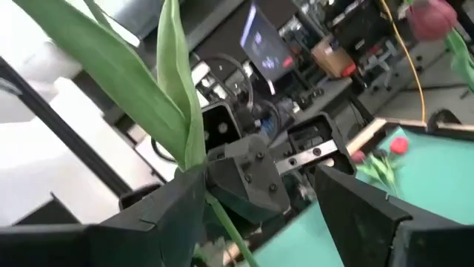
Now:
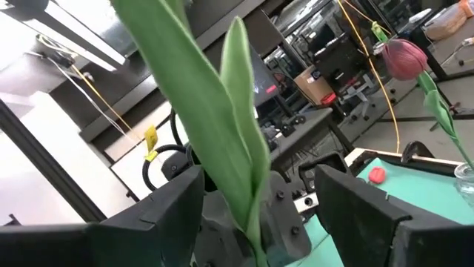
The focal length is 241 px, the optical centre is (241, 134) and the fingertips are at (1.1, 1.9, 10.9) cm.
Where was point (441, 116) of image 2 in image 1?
[470, 77]
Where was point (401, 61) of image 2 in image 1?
[427, 21]
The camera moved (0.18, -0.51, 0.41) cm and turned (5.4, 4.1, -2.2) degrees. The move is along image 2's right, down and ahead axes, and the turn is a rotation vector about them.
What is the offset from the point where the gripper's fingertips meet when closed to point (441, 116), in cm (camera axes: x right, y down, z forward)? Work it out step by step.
In image 1: (470, 77)
Lens distortion: small
Corrected for the turn = (470, 77) rotated by (-5.4, -4.1, 2.2) degrees = (438, 111)
Parallax in y = 111 − 116 = -5 px, too small to triangulate
Depth ≈ 26.7 cm
Right of the camera = (x − centre x) × depth ÷ focal length = (441 − 241) × 26.7 ÷ 241 = 22.2 cm
Down from the camera = (y − centre y) × depth ÷ focal length = (116 − 134) × 26.7 ÷ 241 = -2.0 cm
From the fingertips = (right, down, depth) − fingertips = (22.2, -2.0, 26.7) − (1.1, 1.9, 10.9) = (21.1, -3.9, 15.8) cm
Would closing now pinch that exact spot? no
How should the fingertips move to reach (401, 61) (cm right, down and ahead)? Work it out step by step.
In image 1: (427, 21)
Lens distortion: small
Corrected for the turn = (427, 21) rotated by (-5.4, -4.1, 2.2) degrees = (398, 59)
Parallax in x = 398 − 401 = -3 px, too small to triangulate
Depth ≈ 24.4 cm
Right of the camera = (x − centre x) × depth ÷ focal length = (401 − 241) × 24.4 ÷ 241 = 16.2 cm
Down from the camera = (y − centre y) × depth ÷ focal length = (61 − 134) × 24.4 ÷ 241 = -7.4 cm
From the fingertips = (right, down, depth) − fingertips = (16.2, -7.4, 24.4) − (1.1, 1.9, 10.9) = (15.1, -9.3, 13.5) cm
Would closing now pinch that exact spot? no
